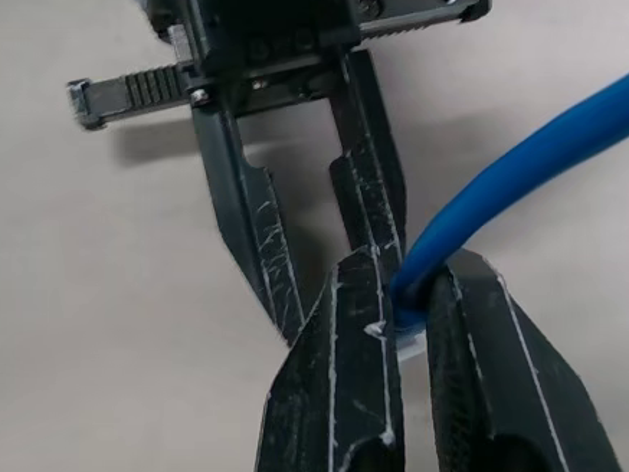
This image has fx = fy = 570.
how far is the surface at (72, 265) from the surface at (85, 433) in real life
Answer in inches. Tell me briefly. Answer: approx 1.6in
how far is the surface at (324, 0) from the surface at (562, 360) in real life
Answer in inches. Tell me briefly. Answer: approx 3.5in
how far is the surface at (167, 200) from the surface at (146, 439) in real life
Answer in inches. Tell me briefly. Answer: approx 2.4in
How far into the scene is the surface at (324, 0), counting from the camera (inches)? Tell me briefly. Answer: Estimated at 4.7in.
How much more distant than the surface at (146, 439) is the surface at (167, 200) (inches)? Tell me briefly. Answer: 0.9in behind.
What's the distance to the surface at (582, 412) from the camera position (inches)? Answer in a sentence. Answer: I'd say 2.4in.
